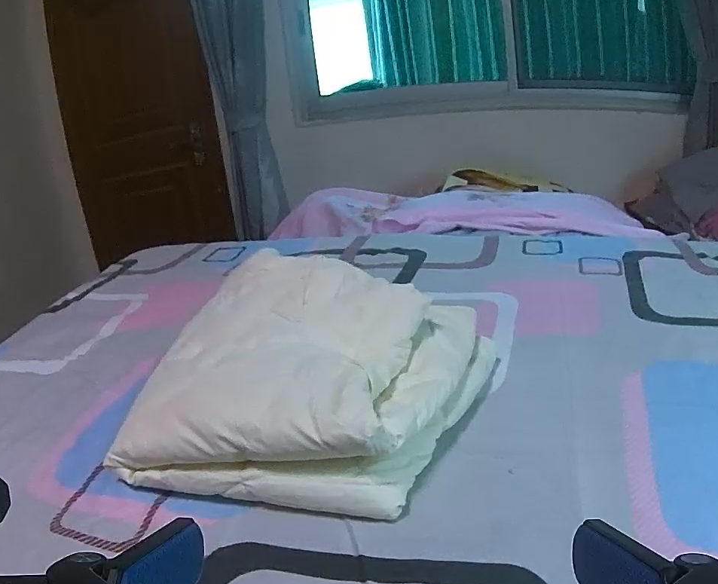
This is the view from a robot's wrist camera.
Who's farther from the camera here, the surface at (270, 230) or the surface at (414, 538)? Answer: The surface at (270, 230)
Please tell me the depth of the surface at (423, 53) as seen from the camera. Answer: 7.0 feet
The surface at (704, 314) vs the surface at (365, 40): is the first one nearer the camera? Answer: Yes
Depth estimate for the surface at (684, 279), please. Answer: 2.2 feet
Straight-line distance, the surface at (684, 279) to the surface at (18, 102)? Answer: 9.1 feet
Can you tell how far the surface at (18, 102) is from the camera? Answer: 7.4 feet
